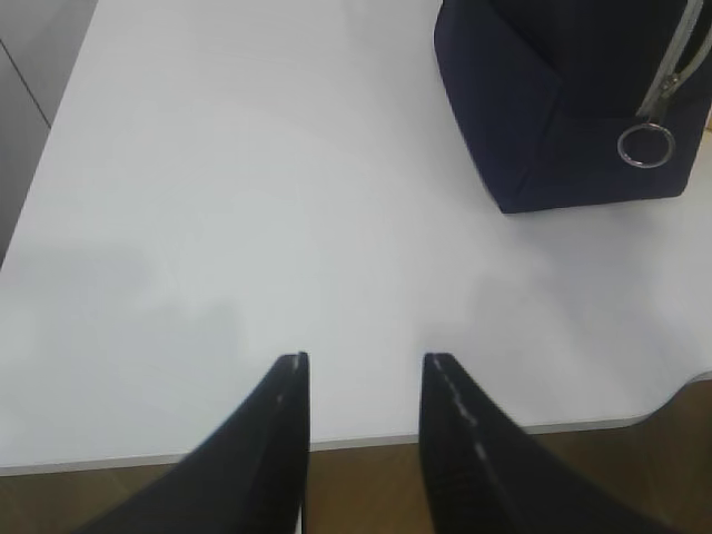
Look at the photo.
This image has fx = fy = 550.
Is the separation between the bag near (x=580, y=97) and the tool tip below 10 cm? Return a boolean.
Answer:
false
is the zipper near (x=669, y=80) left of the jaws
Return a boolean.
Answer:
false
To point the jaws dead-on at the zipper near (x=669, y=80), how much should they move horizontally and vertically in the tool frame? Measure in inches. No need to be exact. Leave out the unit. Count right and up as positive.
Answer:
(7, 2)
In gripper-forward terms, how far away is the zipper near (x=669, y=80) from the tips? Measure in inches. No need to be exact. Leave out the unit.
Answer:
9
